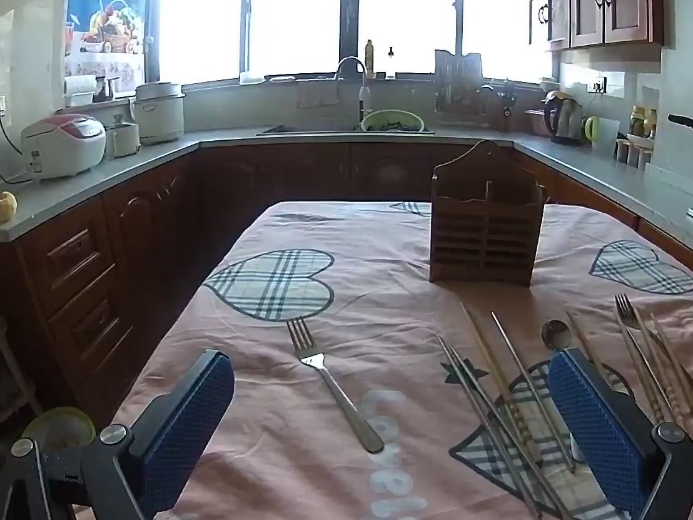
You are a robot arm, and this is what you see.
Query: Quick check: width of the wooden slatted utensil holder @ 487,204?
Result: I'd say 143 millimeters.
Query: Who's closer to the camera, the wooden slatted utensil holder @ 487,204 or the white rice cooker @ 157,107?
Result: I'd say the wooden slatted utensil holder.
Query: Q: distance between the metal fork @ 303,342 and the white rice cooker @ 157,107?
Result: Roughly 1680 millimeters in a straight line.
